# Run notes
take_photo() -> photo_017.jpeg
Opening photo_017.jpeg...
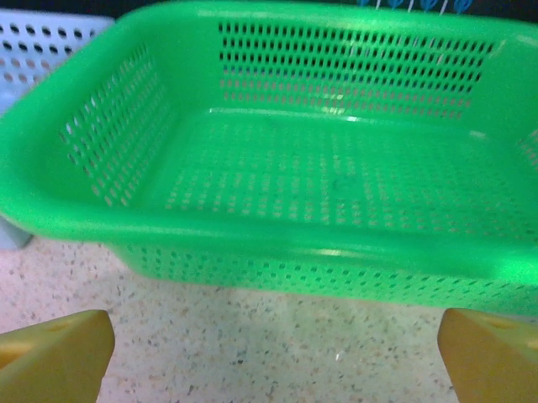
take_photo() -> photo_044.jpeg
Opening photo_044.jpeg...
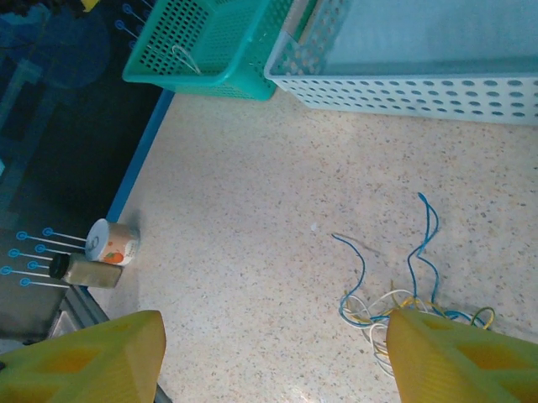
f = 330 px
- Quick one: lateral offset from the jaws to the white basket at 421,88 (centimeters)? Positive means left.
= -12.6
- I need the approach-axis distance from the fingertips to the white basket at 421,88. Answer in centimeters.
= 22.6
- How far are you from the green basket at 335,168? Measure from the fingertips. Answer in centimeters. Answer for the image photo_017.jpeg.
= 20.7
